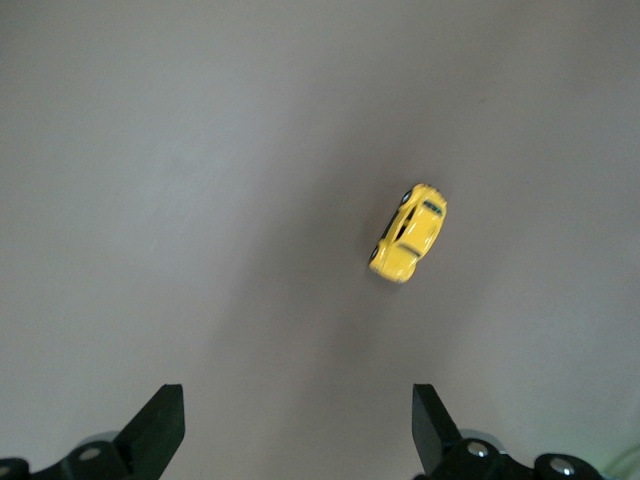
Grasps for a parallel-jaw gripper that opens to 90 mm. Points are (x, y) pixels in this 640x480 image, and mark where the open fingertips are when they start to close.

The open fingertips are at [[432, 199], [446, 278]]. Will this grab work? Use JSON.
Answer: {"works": false, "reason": "finger_hits_object"}

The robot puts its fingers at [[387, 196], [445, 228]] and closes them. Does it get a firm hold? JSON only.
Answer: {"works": true}

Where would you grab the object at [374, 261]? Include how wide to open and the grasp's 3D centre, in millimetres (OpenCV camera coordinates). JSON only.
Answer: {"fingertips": [[379, 204], [434, 250]], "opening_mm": 80, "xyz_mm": [90, -18, 410]}

